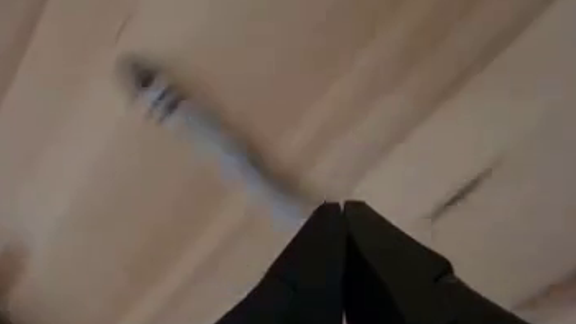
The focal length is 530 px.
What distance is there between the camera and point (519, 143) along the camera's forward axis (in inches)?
5.42

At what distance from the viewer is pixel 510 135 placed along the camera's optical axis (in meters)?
0.138

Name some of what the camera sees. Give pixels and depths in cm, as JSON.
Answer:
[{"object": "grey-white crayon", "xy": [204, 142], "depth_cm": 17.2}]

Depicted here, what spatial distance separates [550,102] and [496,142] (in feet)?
0.055

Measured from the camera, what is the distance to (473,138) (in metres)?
0.141

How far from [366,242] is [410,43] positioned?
0.231 ft

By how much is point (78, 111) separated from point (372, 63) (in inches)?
4.12

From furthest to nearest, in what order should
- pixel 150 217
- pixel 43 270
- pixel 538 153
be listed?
1. pixel 43 270
2. pixel 150 217
3. pixel 538 153

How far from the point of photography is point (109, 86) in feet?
0.576

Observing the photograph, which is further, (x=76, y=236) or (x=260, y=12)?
(x=76, y=236)

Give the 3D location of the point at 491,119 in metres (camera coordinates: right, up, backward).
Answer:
(0.053, 0.011, -0.137)

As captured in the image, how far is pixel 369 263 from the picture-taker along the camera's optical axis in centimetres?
7.9

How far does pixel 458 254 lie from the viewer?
0.158 meters

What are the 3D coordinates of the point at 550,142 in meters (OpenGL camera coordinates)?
(0.068, 0.005, -0.135)

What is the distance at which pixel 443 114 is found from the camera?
141mm

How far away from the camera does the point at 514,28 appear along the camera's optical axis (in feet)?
0.414

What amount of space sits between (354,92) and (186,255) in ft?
0.300

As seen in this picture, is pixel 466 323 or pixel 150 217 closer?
pixel 466 323
